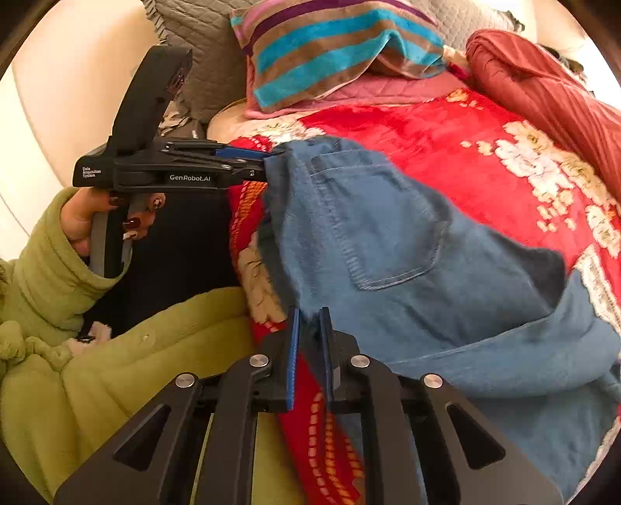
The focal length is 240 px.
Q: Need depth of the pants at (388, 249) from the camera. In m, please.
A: 0.157 m from the camera.
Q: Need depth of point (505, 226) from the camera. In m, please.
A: 0.185 m from the camera.
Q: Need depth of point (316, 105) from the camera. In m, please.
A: 0.456 m from the camera.
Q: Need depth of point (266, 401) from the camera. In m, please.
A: 0.062 m from the camera.
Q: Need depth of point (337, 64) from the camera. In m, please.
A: 0.384 m from the camera.
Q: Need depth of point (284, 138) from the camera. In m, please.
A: 0.360 m from the camera.
